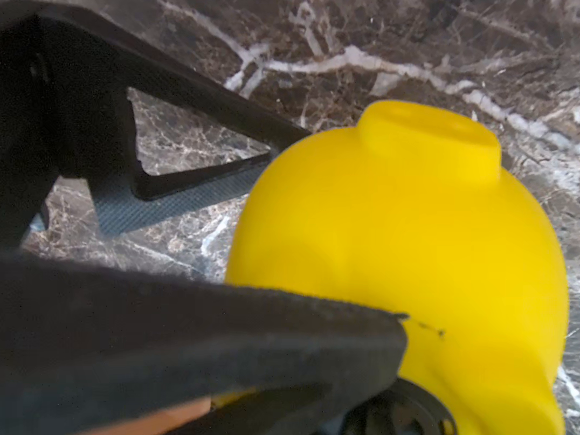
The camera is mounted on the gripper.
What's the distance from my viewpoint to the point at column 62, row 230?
0.217 metres
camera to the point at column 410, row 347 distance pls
0.074 metres
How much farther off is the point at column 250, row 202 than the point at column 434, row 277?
0.024 metres
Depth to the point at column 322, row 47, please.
0.157 metres
